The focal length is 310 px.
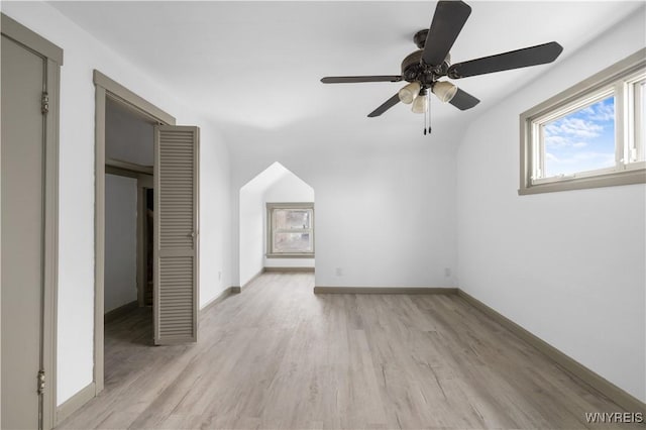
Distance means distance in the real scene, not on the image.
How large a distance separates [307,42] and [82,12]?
138 cm

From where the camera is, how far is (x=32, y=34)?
1667 millimetres

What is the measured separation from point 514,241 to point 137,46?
3818 millimetres

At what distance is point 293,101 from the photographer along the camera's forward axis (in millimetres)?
3279

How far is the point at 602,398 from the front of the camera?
2.04 meters

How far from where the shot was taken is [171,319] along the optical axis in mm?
2896

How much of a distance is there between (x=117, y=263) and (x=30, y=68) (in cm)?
270

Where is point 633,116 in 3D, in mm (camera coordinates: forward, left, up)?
(2039, -2057, 652)

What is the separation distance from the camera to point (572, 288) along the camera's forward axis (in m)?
2.44

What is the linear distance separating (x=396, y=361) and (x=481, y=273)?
6.84 feet

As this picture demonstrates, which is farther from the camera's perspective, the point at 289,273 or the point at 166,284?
the point at 289,273

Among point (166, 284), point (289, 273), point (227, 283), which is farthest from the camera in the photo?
point (289, 273)

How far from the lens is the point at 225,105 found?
341 centimetres

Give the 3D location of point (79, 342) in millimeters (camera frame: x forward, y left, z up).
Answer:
(1985, 1573, -824)

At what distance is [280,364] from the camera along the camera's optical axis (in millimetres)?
2508

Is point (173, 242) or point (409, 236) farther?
point (409, 236)

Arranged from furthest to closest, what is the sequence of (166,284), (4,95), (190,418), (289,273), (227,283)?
1. (289,273)
2. (227,283)
3. (166,284)
4. (190,418)
5. (4,95)

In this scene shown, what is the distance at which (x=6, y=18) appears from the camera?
1535mm

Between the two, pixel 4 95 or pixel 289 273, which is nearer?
pixel 4 95

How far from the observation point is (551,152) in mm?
2846

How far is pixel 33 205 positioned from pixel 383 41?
236cm

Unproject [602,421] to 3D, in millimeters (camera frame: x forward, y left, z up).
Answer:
(1819, -1651, -1221)

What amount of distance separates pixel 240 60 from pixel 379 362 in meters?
2.67
